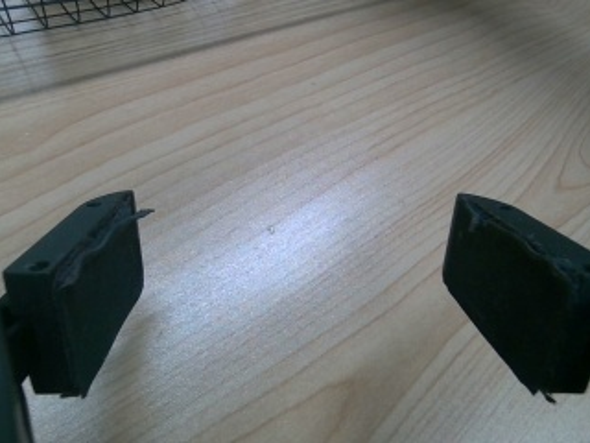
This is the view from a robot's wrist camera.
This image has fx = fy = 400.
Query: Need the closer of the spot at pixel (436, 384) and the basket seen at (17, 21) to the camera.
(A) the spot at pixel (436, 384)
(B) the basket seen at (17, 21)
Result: A
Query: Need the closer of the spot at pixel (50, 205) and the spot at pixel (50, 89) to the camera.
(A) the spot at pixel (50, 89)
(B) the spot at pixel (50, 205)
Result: B
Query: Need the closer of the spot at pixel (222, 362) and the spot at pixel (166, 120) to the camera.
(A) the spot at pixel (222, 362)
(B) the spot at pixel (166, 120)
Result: A
